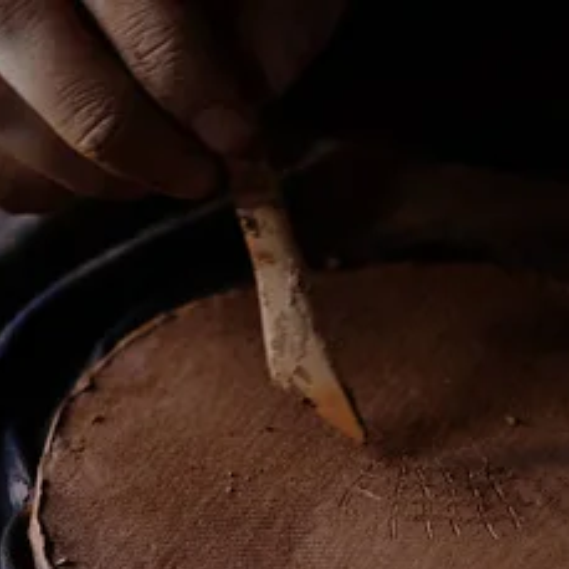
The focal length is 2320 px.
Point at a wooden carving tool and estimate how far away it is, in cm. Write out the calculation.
Location: (289, 301)
Edge pixels: (242, 162), (354, 441)
Span in pixels = sqrt((354 - 242)^2 + (441 - 162)^2) = 301 px
True span ≈ 6.5 cm
Depth = focal length * true span / span in pixels = 2320 * 6.5 / 301 = 50.1 cm
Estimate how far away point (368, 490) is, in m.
0.491
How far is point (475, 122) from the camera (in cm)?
65.2
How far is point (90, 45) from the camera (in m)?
0.468
